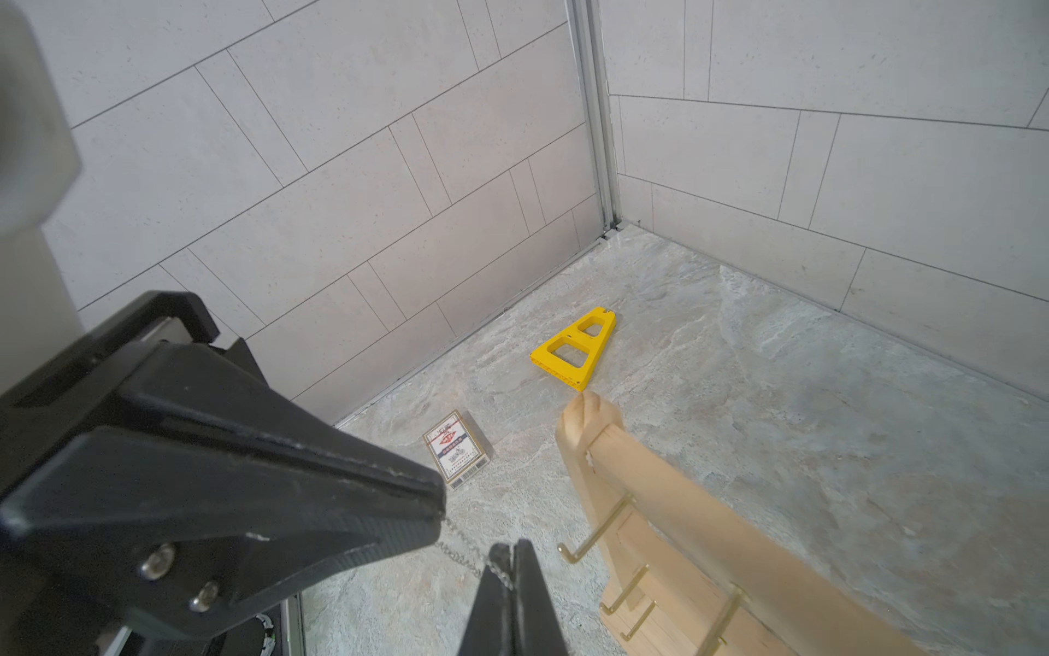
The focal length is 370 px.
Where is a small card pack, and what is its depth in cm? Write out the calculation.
Location: (457, 449)
Opposite edges: (437, 425), (475, 473)
Size in the image = sqrt((475 - 437)**2 + (473 - 425)**2) = 61 px
Physical size ~ 8.6 cm
Depth = focal length * physical size / size in the image = 370 * 8.6 / 61 = 52.2 cm
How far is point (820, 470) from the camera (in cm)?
34.9
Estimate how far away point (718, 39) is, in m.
0.416
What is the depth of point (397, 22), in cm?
46.4
